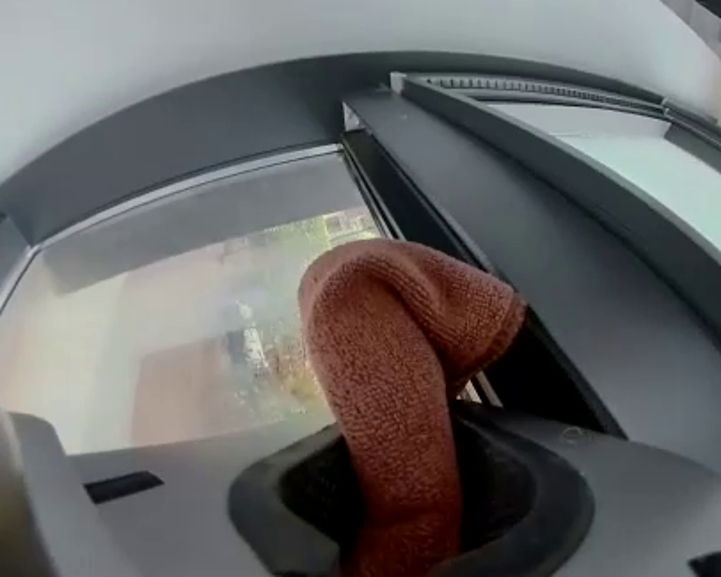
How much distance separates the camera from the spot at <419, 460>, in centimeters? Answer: Approximately 7.2 centimeters
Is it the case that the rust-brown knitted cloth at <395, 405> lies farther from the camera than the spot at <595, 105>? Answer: Nope
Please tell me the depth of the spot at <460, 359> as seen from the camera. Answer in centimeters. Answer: Approximately 8.4 centimeters
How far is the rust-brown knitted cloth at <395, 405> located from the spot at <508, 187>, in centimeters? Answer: Approximately 12.0 centimeters
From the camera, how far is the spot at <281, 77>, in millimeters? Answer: Approximately 284 millimeters
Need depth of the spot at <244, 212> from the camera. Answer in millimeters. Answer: Approximately 315 millimeters
